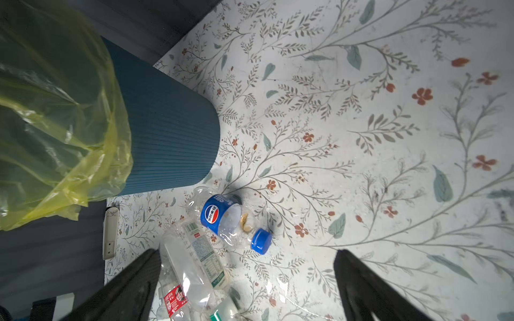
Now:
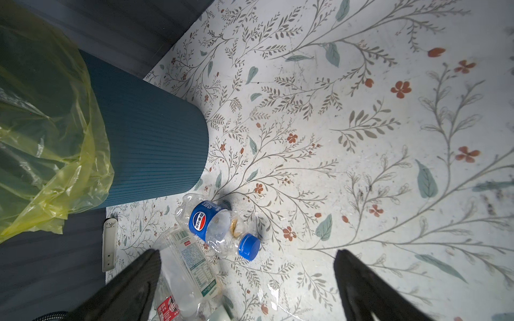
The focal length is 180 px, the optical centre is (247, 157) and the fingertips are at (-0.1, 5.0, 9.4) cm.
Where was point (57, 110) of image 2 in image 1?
[85, 97]
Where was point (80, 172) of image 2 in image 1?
[103, 160]
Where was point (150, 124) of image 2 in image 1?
[167, 115]
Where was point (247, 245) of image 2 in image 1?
[260, 239]
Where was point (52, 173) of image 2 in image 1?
[75, 160]
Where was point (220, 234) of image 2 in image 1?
[233, 227]
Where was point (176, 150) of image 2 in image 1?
[189, 143]
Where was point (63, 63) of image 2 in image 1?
[89, 50]
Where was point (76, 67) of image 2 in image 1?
[101, 54]
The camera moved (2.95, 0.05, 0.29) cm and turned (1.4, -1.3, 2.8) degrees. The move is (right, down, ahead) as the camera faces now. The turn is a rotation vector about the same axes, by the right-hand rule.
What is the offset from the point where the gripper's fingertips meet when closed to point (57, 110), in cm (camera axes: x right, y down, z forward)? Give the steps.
Same point in image 1: (85, 97)
Lens distortion: small
Corrected for the turn = (85, 97) rotated by (-1.4, 1.3, -2.8) degrees = (91, 111)
Shift in x = 91 − 57 = 34 px
Pixels from centre = 91 − 247 = -156 px
Depth = (focal length × move right − pixels from centre × move ahead) ÷ shift = (180 × 2.95 − (-156) × 0.29) ÷ 34 = (531 − (-45.24)) ÷ 34 = 576.24 ÷ 34 = 16.9 cm
Right of the camera ≈ -17.9 cm
Down from the camera ≈ -4.1 cm
From the fingertips = (right, down, depth) − fingertips = (-17.9, -4.1, 16.9) − (-0.1, 5.0, 9.4) = (-17.8, -9.1, 7.5) cm
Is that point where the fingertips would close? no
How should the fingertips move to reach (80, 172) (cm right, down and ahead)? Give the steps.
Same point in image 1: (103, 160)
Lens distortion: small
Corrected for the turn = (103, 160) rotated by (-1.4, 1.3, -2.8) degrees = (110, 171)
Shift in x = 110 − 80 = 30 px
Pixels from centre = 110 − 247 = -137 px
Depth = (focal length × move right − pixels from centre × move ahead) ÷ shift = (180 × 2.95 − (-137) × 0.29) ÷ 30 = (531 − (-39.73)) ÷ 30 = 570.73 ÷ 30 = 19.0 cm
Right of the camera = (x − centre x) × depth ÷ focal length = (80 − 247) × 19.0 ÷ 180 = -17.6 cm
Down from the camera = (y − centre y) × depth ÷ focal length = (172 − 157) × 19.0 ÷ 180 = 1.6 cm
From the fingertips = (right, down, depth) − fingertips = (-17.6, 1.6, 19.0) − (-0.1, 5.0, 9.4) = (-17.5, -3.4, 9.6) cm
Is that point where the fingertips would close? no
